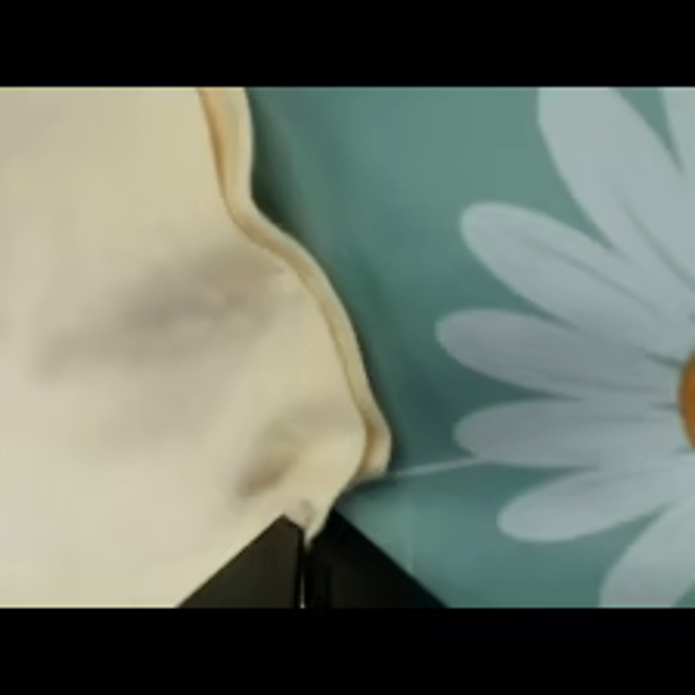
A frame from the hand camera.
distance camera to the spot at (x=200, y=119) (millimetres)	127
depth order the spot at (x=643, y=221) vs the spot at (x=448, y=370) - farther	spot at (x=448, y=370)
the spot at (x=603, y=144) distance from lens (millimetres)	107
camera depth of the spot at (x=246, y=159) (millimetres)	124
distance camera to the spot at (x=550, y=516) (millimetres)	146
the spot at (x=324, y=336) distance to camera (millimetres)	140
